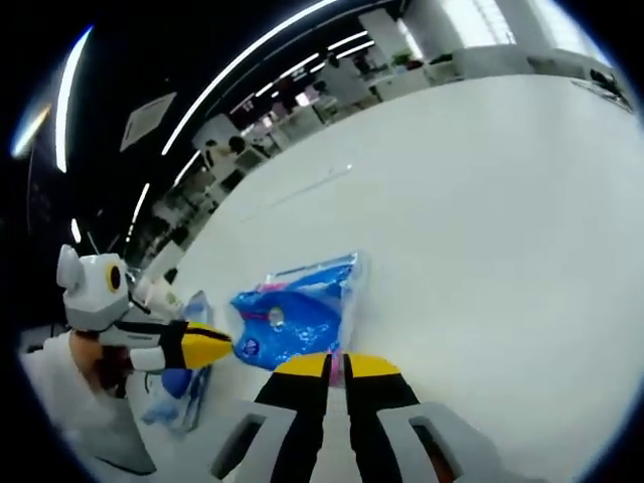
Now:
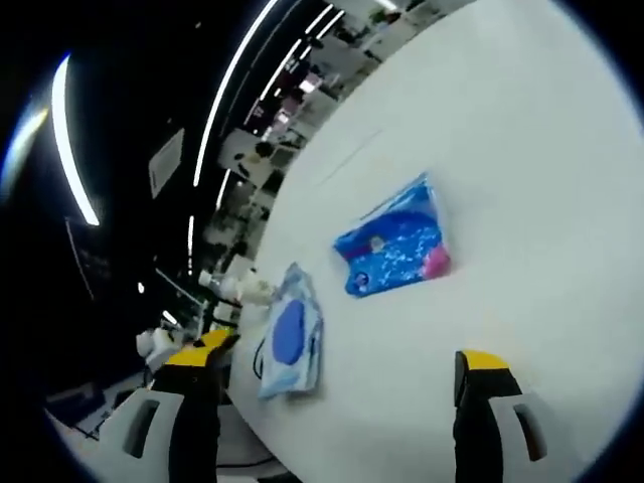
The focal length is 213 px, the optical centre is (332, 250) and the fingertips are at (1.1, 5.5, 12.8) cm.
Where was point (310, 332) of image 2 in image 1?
[196, 375]
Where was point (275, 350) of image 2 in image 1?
[163, 375]
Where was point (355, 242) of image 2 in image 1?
[255, 306]
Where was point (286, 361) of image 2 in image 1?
[171, 392]
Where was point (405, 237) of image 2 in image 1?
[304, 323]
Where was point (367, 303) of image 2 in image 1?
[252, 373]
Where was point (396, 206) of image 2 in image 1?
[304, 288]
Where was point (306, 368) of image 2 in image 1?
[185, 409]
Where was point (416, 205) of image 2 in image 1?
[324, 297]
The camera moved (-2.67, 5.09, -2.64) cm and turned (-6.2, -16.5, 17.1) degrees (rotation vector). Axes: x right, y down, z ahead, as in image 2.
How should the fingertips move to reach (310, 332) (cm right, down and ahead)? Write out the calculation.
Match in image 1: (196, 375)
Lens distortion: too large to triangulate
Estimated depth ≈ 26.0 cm
Right of the camera ≈ -2.8 cm
Down from the camera ≈ 10.6 cm
From the fingertips = (right, down, depth) - fingertips = (-2.8, 10.6, 26.0) - (1.1, 5.5, 12.8) = (-3.9, 5.1, 13.2) cm
Between the fingers? no
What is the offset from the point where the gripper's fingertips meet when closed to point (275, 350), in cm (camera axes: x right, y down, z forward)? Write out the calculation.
Match in image 1: (163, 375)
Lens distortion: too large to triangulate
Estimated depth ≈ 28.4 cm
Right of the camera ≈ -8.5 cm
Down from the camera ≈ 15.0 cm
From the fingertips = (right, down, depth) - fingertips = (-8.5, 15.0, 28.4) - (1.1, 5.5, 12.8) = (-9.6, 9.5, 15.6) cm
Between the fingers? no
